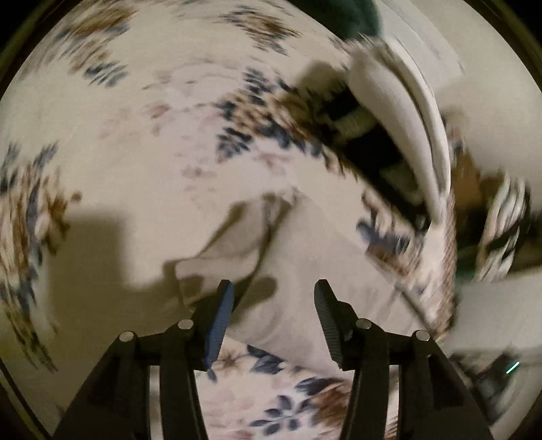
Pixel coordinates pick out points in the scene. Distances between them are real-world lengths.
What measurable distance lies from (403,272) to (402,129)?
22.9cm

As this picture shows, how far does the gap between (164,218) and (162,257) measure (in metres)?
0.03

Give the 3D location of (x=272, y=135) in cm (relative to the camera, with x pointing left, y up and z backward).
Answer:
(0.0, 11.2, -23.2)

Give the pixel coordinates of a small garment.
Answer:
[298,257]

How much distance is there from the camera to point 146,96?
0.17 m

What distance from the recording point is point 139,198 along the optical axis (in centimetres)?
15.8

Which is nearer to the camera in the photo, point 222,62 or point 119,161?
point 119,161

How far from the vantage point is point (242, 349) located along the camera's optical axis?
0.17 m

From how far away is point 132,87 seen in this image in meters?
0.16

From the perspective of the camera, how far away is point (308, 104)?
0.934 ft

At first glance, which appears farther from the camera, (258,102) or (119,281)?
(258,102)

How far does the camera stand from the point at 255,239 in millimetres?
185

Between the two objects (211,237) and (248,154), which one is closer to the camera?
(211,237)

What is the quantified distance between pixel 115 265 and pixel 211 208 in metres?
0.10

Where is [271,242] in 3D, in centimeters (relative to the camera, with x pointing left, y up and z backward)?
(0.0, -1.2, -18.7)

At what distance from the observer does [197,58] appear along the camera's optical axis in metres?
0.21

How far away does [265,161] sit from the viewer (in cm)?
22.2

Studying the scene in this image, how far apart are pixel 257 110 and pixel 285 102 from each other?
0.179ft
